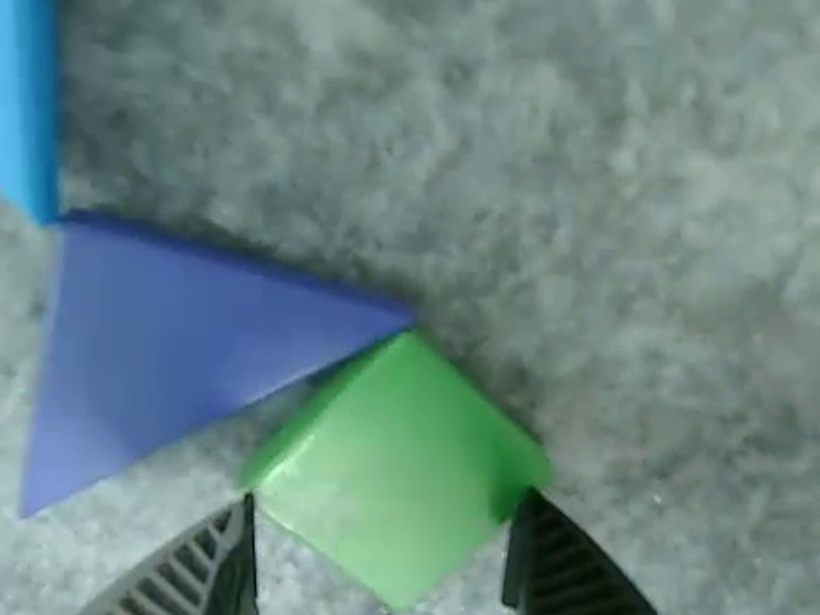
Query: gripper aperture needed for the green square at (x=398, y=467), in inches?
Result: Just about 1.3 in.
